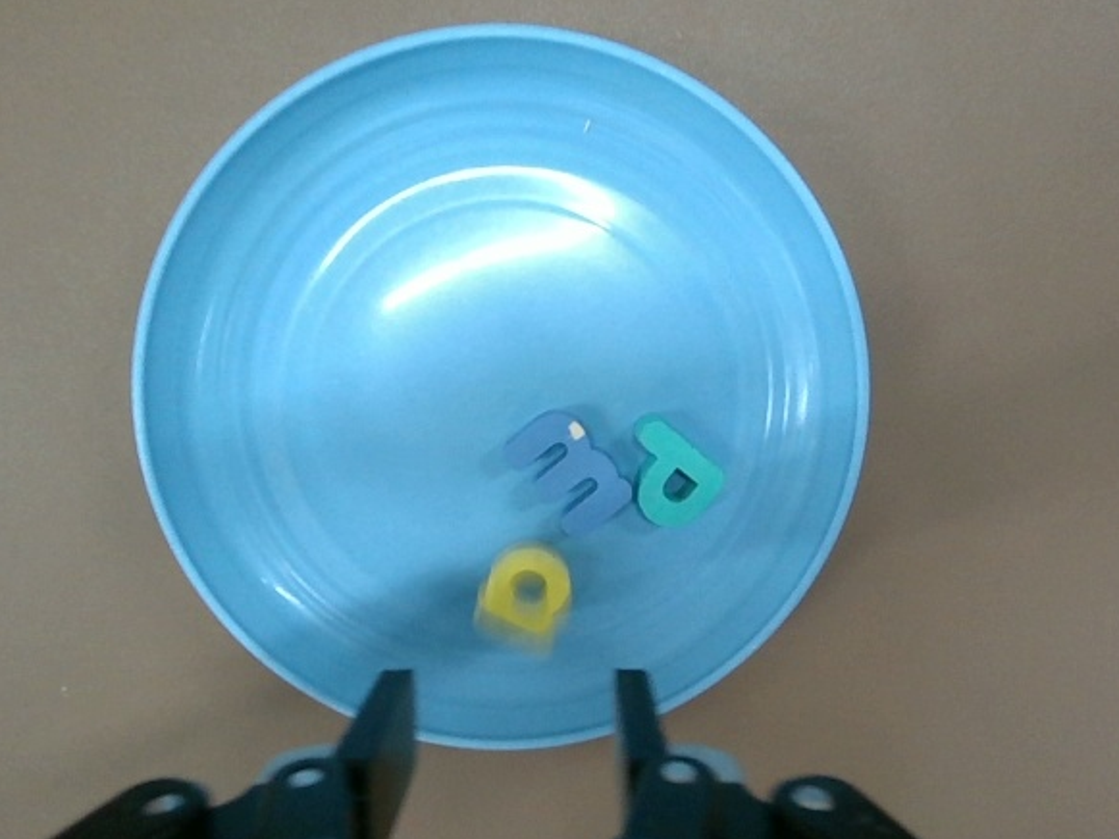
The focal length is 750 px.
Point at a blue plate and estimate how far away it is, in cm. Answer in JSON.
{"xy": [324, 247], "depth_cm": 20.9}
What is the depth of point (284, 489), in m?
0.218
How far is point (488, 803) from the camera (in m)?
0.250
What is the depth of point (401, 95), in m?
0.197
